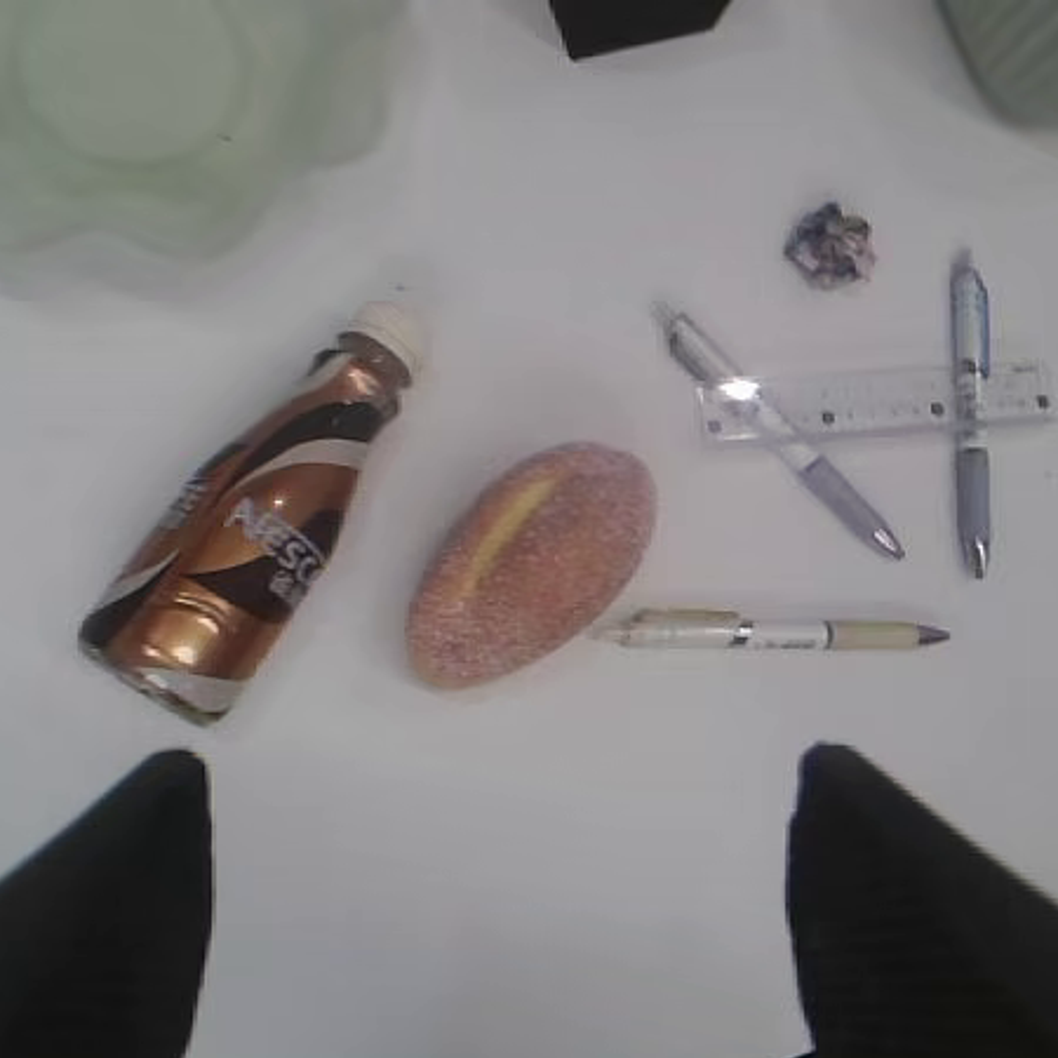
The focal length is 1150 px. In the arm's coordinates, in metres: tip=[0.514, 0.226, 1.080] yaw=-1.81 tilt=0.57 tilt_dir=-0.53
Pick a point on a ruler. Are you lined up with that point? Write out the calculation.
Ruler: pixel (880, 400)
Where the gripper would land: (333, 758)
Offset right in the image ≈ 0.226 m
Offset up in the image ≈ 0.149 m
Image right, in the arm's axes = (cos(yaw), sin(yaw)) = (cos(-1.81), sin(-1.81)) = (-0.237, -0.972)
Image up, in the arm's axes = (-sin(yaw), cos(yaw)) = (0.972, -0.237)
Move = offset right * image right + offset up * image up = 0.226 * (-0.237, -0.972) + 0.149 * (0.972, -0.237) = (0.091, -0.255) m
Goal = tip + move = (0.514, 0.226) + (0.091, -0.255) = (0.605, -0.029) m
Distance to move = sqrt(0.091^2 + (-0.255)^2) = 0.271 m
Lined up (within 0.02 m)? 0.271 >= 0.02, so no
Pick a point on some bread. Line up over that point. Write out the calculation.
Bread: pixel (551, 541)
Where the gripper would land: (333, 758)
Offset right in the image ≈ 0.068 m
Offset up in the image ≈ 0.074 m
Image right, in the arm's axes = (cos(yaw), sin(yaw)) = (cos(-1.81), sin(-1.81)) = (-0.237, -0.972)
Image up, in the arm's axes = (-sin(yaw), cos(yaw)) = (0.972, -0.237)
Move = offset right * image right + offset up * image up = 0.068 * (-0.237, -0.972) + 0.074 * (0.972, -0.237) = (0.056, -0.084) m
Goal = tip + move = (0.514, 0.226) + (0.056, -0.084) = (0.570, 0.142) m
Distance to move = sqrt(0.056^2 + (-0.084)^2) = 0.101 m
Lined up before the move (within 0.02 m)? 0.101 >= 0.02, so no
